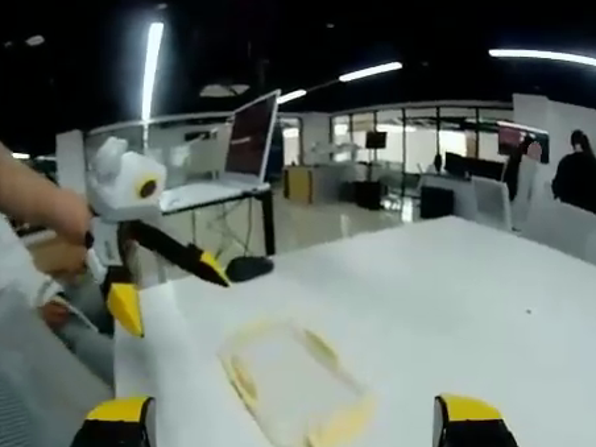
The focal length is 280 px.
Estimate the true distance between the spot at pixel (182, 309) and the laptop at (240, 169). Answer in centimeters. 47.2
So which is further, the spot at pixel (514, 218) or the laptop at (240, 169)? spot at pixel (514, 218)
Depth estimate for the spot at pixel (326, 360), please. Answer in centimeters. 29.4
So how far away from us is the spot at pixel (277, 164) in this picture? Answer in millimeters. 5569
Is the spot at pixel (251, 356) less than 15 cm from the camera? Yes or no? No.
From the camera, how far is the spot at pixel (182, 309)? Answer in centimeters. 41.3
